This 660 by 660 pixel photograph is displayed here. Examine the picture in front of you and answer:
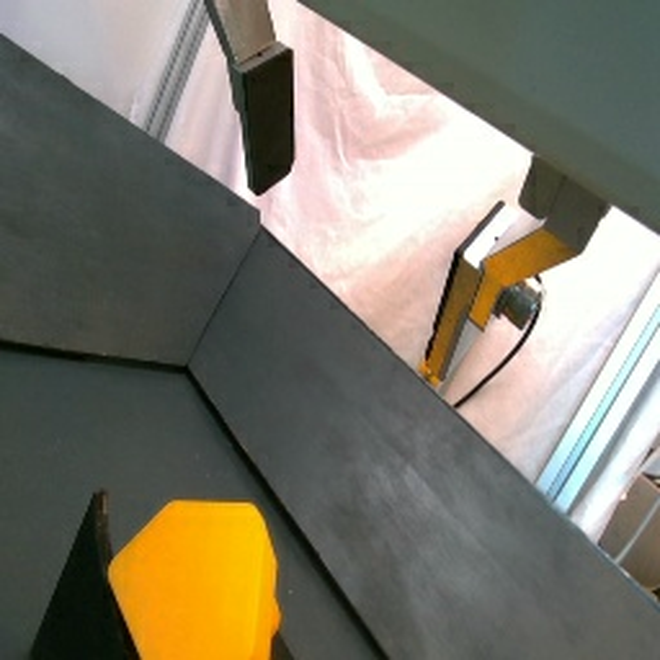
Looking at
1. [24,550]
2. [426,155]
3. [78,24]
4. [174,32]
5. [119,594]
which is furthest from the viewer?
[174,32]

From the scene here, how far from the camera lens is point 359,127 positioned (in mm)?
711

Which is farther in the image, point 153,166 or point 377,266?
point 377,266

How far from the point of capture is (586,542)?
38.2 cm

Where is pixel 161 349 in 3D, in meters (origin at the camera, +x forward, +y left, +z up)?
(0.457, 0.183, -0.014)

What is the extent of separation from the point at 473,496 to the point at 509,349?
193 mm

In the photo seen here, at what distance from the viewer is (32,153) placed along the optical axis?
0.362m

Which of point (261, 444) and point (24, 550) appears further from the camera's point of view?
point (261, 444)

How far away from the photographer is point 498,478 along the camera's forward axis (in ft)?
1.362

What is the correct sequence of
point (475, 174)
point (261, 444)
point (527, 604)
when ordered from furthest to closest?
point (475, 174), point (261, 444), point (527, 604)

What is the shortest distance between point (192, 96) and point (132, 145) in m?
0.551

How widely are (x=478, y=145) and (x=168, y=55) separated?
28.86 inches

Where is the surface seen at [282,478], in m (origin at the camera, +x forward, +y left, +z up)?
(0.413, 0.041, -0.112)

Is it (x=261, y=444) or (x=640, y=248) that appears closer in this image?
(x=261, y=444)

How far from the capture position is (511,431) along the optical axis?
514 millimetres

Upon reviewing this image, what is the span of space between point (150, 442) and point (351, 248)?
41.2 centimetres

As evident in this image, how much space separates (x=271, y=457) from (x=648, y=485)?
2507 millimetres

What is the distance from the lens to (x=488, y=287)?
0.104 m

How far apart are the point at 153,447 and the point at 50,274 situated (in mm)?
152

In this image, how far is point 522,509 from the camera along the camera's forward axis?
39.9cm

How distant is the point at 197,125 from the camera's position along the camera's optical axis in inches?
36.15

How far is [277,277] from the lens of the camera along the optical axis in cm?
57.3

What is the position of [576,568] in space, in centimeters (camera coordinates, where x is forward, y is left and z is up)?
(36.9, -23.5, -16.3)
